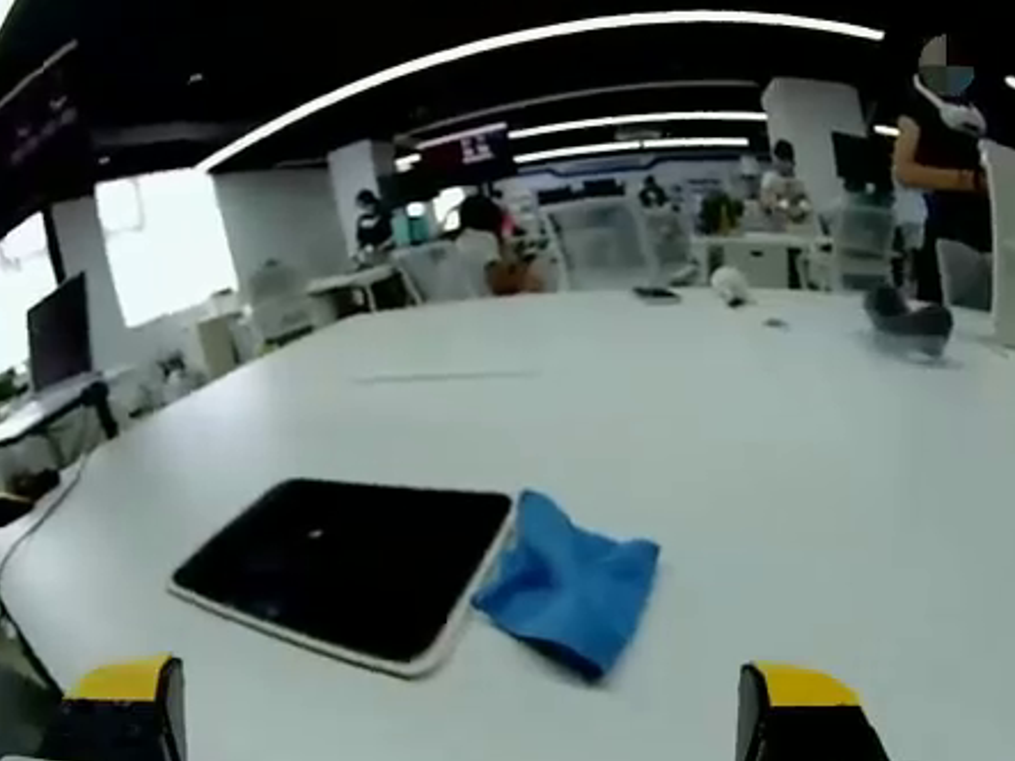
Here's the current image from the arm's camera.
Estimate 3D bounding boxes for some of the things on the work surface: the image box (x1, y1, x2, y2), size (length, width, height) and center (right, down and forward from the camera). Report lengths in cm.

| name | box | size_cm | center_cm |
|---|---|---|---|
| blue cloth | [472, 491, 660, 681] | [8.6, 8.2, 3.0] | [3.0, 10.4, 22.8] |

